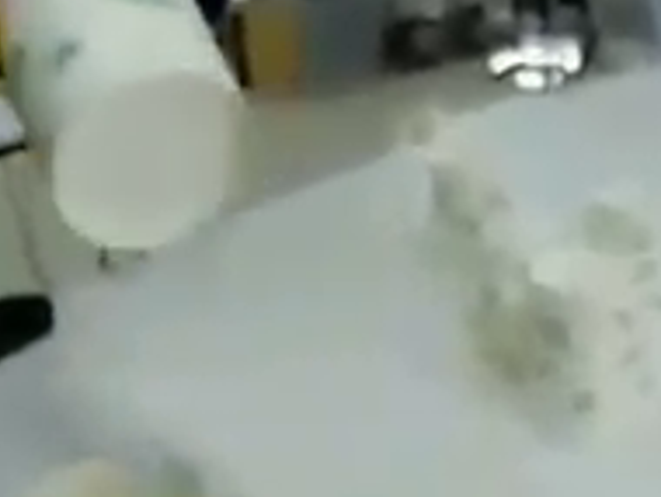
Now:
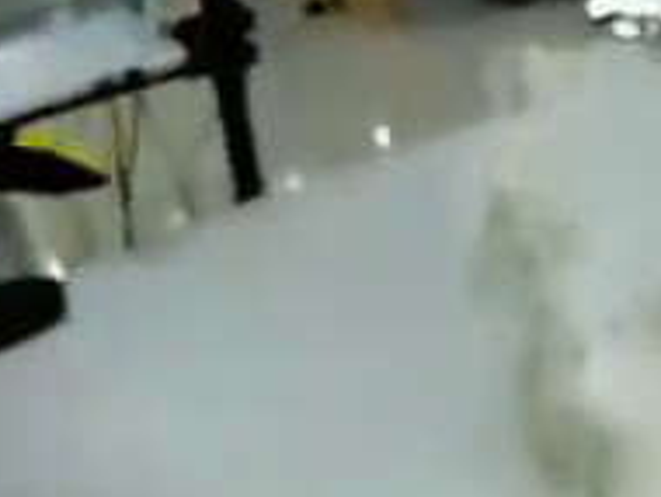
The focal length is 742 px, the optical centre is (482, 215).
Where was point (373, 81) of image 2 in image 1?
[289, 142]
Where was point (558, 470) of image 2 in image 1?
[515, 370]
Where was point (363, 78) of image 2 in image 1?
[279, 139]
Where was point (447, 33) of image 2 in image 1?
[354, 98]
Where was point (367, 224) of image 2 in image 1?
[318, 229]
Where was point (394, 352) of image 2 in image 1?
[361, 315]
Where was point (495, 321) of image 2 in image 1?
[446, 284]
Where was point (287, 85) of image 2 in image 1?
hidden
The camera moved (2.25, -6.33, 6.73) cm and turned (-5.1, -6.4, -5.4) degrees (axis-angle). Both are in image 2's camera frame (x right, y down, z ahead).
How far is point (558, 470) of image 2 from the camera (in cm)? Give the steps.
Same point in image 1: (515, 370)
Lens distortion: too large to triangulate
Depth by eye: about 33.2 cm
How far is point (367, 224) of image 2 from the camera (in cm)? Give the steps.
Same point in image 1: (318, 229)
Lens distortion: small
Without the rotation = (318, 229) rotated by (5.1, 6.4, 5.4) degrees = (405, 152)
Shift in y = 152 - 224 = -72 px
Pixels from centre = 152 - 215 = -63 px
Depth = (focal length * move down - pixels from centre * move ahead) / shift = (742 * (-6.33) - (-63) * 6.73) / (-72) = (-4696.86 - (-423.99)) / (-72) = -4272.87 / (-72) = 59.3 cm
